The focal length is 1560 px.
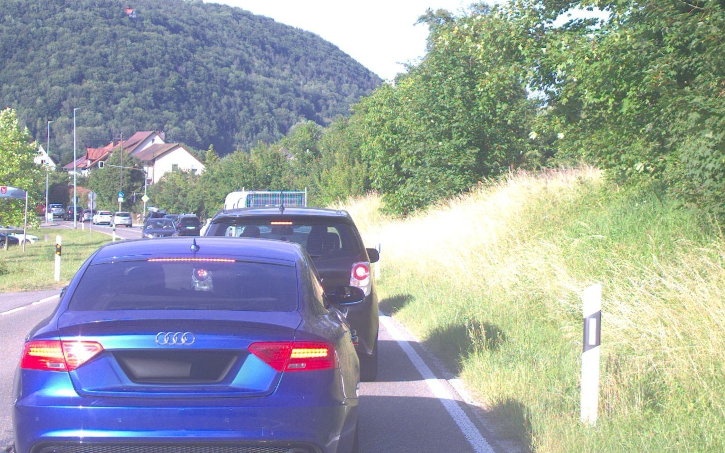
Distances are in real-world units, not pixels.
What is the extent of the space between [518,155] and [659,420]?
54478 millimetres

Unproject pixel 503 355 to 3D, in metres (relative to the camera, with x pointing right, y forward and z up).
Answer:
(1.37, 15.15, -1.24)

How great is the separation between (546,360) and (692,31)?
25.4ft

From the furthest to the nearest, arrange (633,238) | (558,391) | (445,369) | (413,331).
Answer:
(633,238), (413,331), (445,369), (558,391)

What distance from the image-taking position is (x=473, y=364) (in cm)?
1519

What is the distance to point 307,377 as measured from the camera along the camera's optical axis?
7.61m

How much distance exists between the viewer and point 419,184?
66725 millimetres

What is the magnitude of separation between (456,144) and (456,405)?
45.6 m

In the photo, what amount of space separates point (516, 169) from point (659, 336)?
4443cm

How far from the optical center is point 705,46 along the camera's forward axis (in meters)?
20.9

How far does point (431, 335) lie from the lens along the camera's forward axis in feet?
65.6

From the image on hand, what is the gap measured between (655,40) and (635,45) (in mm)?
585

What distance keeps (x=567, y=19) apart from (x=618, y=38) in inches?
40.4

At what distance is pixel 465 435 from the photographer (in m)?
11.1

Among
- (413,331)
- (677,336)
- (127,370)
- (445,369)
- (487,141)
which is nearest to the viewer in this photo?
(127,370)

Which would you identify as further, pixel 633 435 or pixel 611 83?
pixel 611 83

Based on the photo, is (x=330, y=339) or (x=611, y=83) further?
(x=611, y=83)

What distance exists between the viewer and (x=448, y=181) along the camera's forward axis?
59.8m

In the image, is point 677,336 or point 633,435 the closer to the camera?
point 633,435

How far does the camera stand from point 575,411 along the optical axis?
11837mm

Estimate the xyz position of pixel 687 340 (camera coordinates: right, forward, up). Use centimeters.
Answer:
(272, 1307, -95)

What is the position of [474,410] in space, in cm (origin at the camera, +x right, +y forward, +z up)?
(89, 1244, -146)

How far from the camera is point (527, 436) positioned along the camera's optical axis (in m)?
10.7
